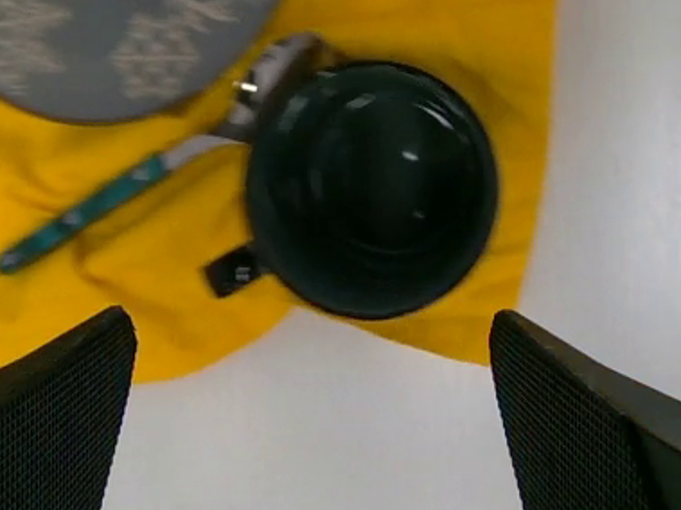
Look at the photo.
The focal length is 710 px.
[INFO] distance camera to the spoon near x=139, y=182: 33.3cm
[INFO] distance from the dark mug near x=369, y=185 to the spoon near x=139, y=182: 11.6cm
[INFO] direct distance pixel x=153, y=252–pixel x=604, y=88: 22.6cm
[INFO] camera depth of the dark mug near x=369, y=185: 29.0cm
